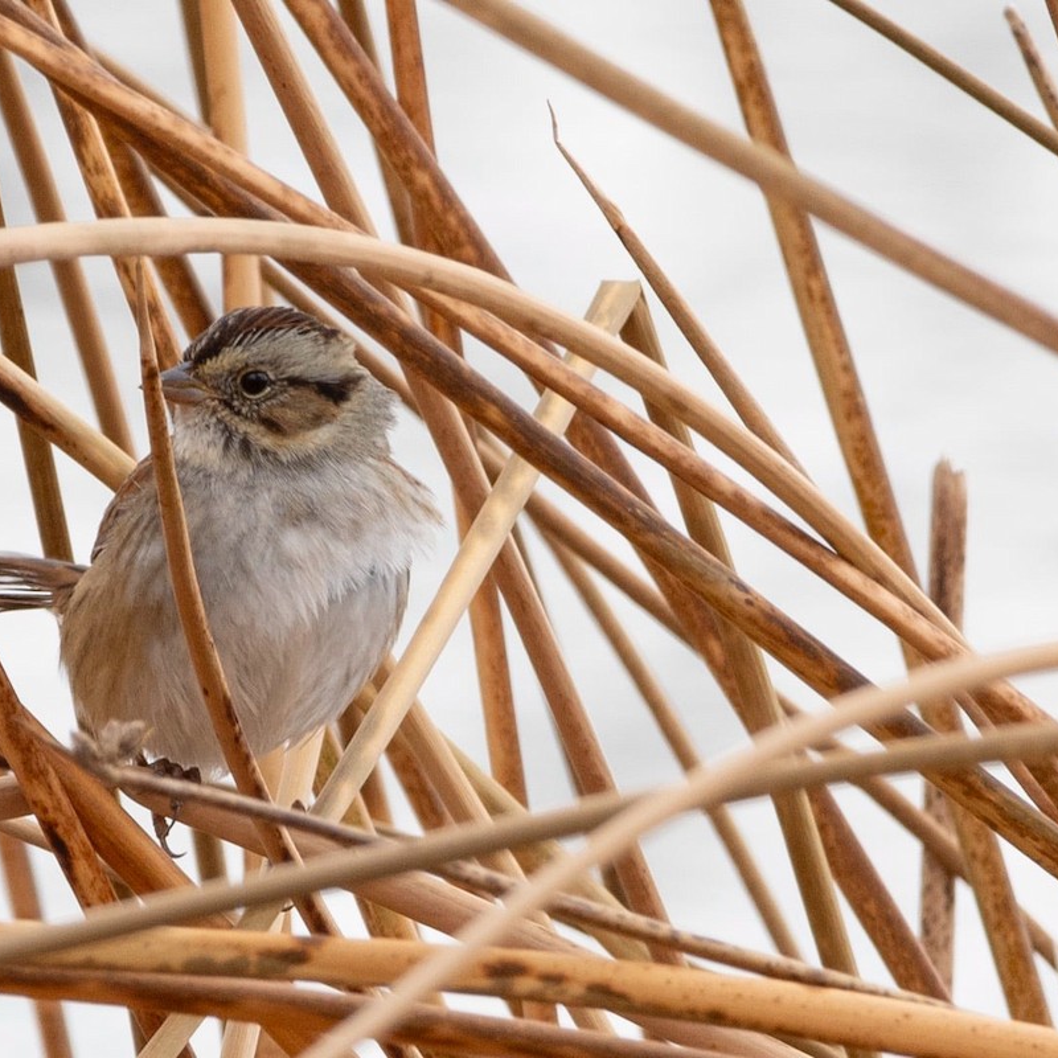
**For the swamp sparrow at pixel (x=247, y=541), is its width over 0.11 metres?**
No

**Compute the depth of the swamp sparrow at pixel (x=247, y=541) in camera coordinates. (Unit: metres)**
0.510 metres from the camera.

